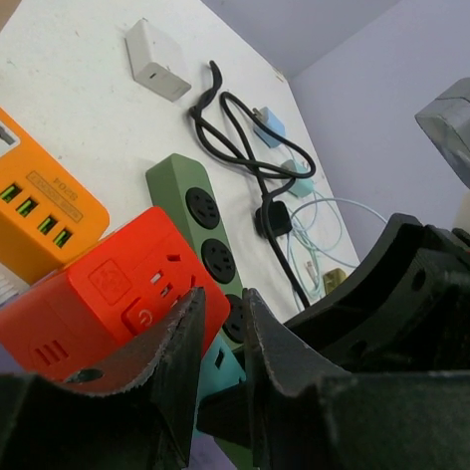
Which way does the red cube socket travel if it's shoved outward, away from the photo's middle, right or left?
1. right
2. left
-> 2
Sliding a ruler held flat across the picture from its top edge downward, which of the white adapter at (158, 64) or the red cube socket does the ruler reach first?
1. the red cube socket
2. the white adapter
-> 2
